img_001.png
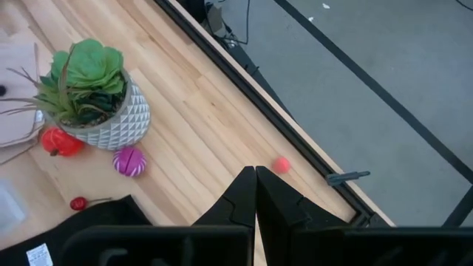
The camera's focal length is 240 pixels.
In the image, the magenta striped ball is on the left.
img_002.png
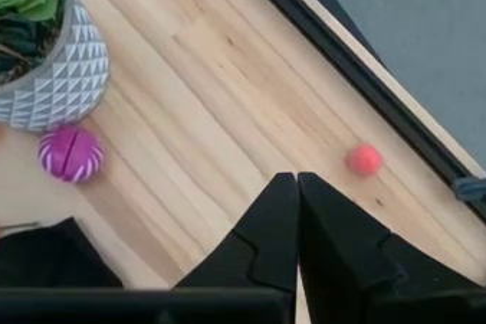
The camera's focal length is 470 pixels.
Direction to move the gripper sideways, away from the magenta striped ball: right.
